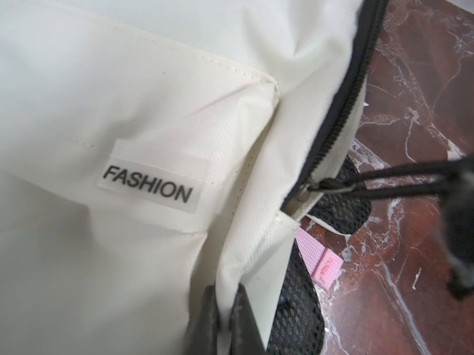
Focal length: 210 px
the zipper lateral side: right
